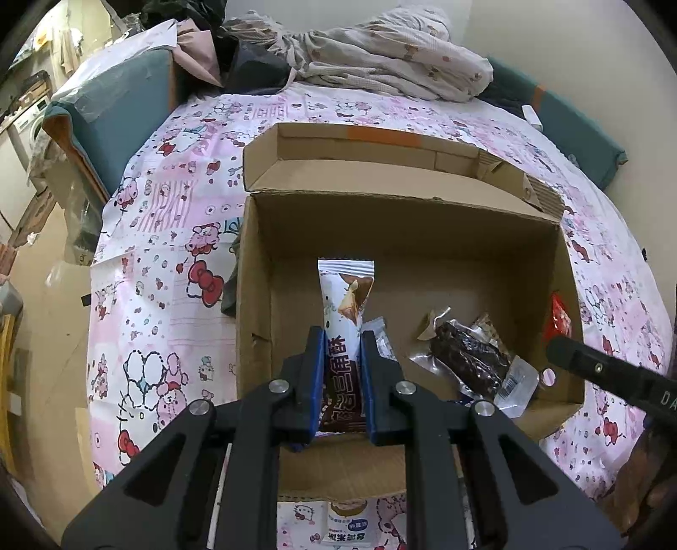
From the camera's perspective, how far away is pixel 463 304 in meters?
0.253

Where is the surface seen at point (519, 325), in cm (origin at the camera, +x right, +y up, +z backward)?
(20.6, -6.3, -24.4)

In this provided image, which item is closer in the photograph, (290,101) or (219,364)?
(219,364)

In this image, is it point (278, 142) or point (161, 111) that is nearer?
point (278, 142)

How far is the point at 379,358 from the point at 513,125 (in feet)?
3.531

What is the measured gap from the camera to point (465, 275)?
265 mm

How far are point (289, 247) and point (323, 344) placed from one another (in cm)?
13.0

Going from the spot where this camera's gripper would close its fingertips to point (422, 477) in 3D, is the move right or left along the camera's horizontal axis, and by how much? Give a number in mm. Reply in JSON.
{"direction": "right", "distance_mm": 19}

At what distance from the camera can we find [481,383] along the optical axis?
209 millimetres

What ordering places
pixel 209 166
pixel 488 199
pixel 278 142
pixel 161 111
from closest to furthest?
1. pixel 488 199
2. pixel 278 142
3. pixel 209 166
4. pixel 161 111

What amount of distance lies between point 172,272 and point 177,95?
2.113 ft

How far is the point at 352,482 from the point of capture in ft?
0.395

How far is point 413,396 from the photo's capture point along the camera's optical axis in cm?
7.3

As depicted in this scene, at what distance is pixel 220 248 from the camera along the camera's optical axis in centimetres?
28.6

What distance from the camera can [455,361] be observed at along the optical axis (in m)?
0.221

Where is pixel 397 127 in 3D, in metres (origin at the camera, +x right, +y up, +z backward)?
(0.127, 0.314, -0.501)

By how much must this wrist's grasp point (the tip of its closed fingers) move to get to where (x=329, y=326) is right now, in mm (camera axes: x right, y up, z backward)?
(-4, 10, 17)

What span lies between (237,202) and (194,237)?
83 mm

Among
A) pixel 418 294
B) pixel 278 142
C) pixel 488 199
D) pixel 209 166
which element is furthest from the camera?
pixel 209 166

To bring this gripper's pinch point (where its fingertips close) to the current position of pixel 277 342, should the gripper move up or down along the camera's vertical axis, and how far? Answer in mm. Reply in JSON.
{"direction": "down", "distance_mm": 28}

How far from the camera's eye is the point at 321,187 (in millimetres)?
161

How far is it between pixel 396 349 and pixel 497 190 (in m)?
0.205

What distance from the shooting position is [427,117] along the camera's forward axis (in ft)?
1.903

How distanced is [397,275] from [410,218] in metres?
0.080

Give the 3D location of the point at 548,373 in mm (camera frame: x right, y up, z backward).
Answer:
(220, -108, -193)

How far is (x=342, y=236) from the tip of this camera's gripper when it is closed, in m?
0.100
